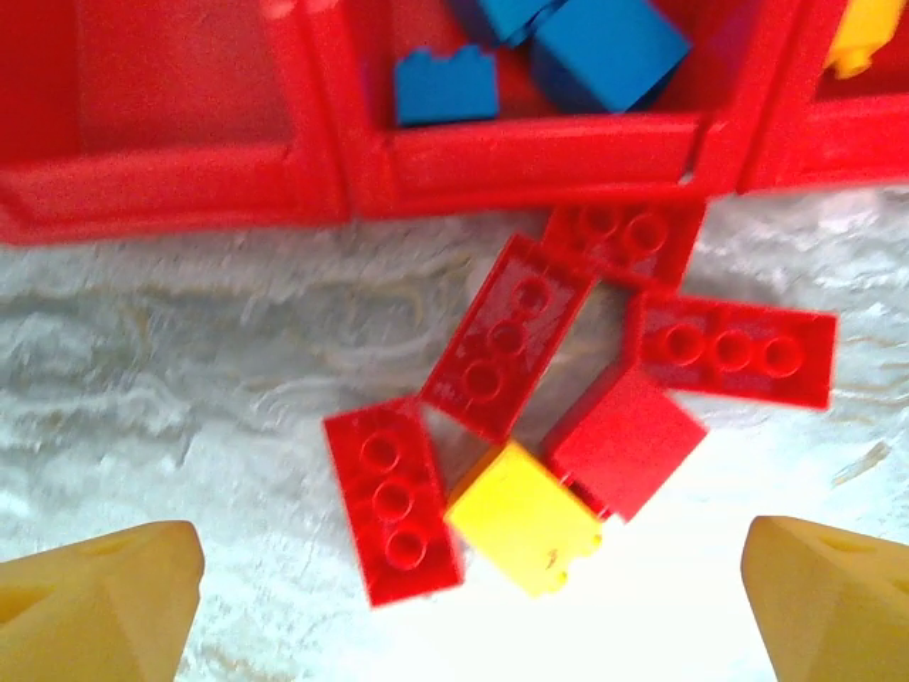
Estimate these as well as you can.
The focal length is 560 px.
L/R offset to the red lego located at (379, 444) from the tips, in mm? Return JSON. Positive means right.

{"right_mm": -29}

How far forward is the red lego located at (379, 444), measured from the fingertips along where the gripper points, in mm? Return JSON.

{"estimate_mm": 82}

So how far away from us is the blue lego brick located at (436, 91) in this picture, in mm? Return JSON.

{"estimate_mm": 173}

The gripper needs to line up with the blue lego brick located at (436, 91); what side-to-side move does that take, in mm? Return JSON. Use signs: + is right.

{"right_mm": -10}

How much do I need to move up or down, in my own frame, to center the gripper on the blue lego brick located at (436, 91), in mm? Return JSON. Positive means down.

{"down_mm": -67}

